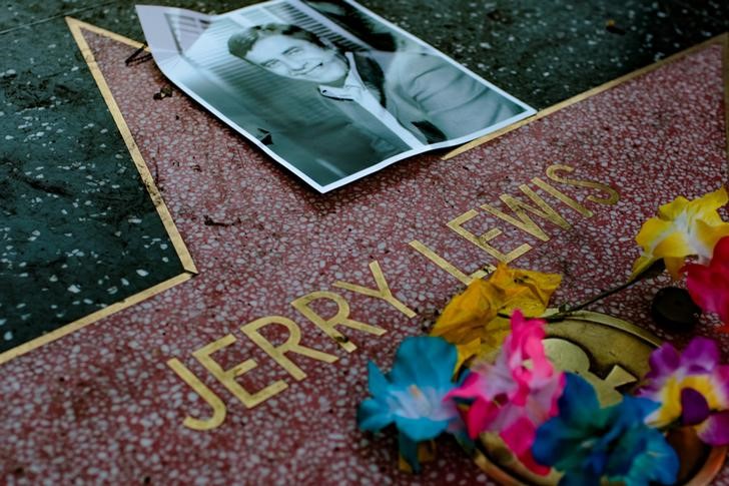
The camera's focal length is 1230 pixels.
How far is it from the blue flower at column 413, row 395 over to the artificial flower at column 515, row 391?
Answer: 6.7 centimetres.
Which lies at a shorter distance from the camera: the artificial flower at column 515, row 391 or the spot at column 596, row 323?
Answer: The artificial flower at column 515, row 391.
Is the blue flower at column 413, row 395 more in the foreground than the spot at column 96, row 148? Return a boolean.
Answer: True
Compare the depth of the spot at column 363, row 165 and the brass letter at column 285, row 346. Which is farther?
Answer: The spot at column 363, row 165.
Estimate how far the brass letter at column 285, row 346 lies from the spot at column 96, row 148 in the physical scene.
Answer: 25.7 centimetres.
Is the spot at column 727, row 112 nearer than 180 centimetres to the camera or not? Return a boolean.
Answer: True
